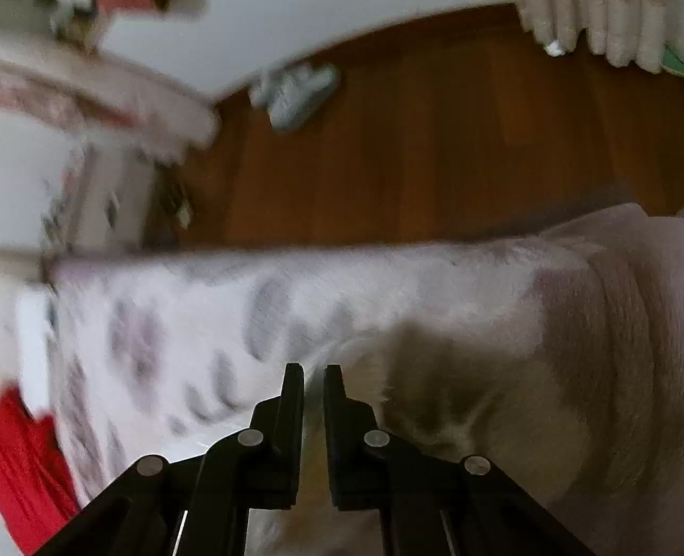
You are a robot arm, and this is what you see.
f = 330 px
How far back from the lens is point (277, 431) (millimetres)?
80 millimetres
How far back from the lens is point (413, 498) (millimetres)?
56 millimetres
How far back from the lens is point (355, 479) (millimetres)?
68 millimetres
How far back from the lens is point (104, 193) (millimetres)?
1048 millimetres
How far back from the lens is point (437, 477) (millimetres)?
66 millimetres
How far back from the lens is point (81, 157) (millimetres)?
926 millimetres
